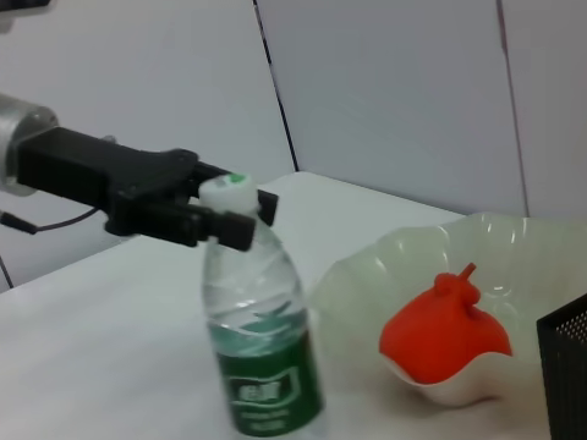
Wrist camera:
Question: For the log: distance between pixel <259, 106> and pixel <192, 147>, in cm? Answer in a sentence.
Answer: A straight line from pixel <259, 106> to pixel <192, 147> would be 10.7 cm long.

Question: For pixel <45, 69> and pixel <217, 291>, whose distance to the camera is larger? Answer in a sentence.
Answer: From the camera's viewpoint, the farther of pixel <45, 69> and pixel <217, 291> is pixel <45, 69>.

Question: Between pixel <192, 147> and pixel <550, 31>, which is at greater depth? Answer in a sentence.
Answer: When pixel <192, 147> and pixel <550, 31> are compared by camera distance, the farther is pixel <192, 147>.

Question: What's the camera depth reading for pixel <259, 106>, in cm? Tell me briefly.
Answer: Judging by eye, pixel <259, 106> is 98.1 cm from the camera.

